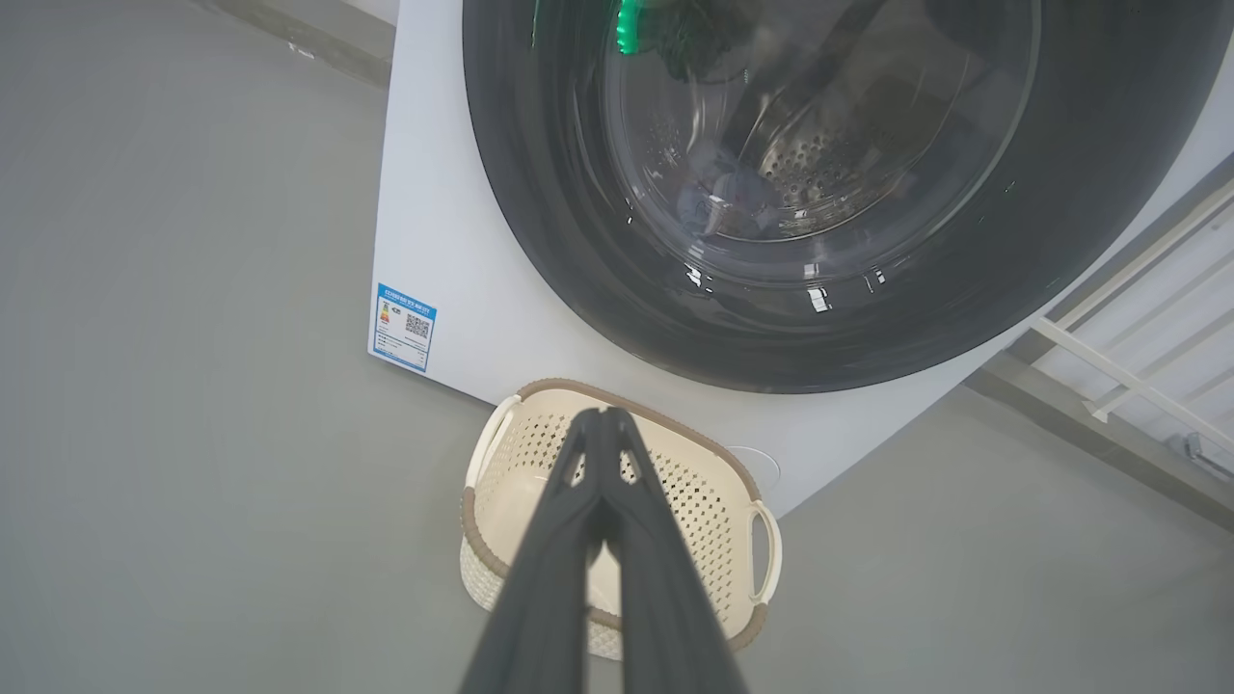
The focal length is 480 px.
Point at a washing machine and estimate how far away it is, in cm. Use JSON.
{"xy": [820, 253], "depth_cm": 42.6}
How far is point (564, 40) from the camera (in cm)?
32.6
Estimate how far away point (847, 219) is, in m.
0.414
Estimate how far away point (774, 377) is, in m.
0.428
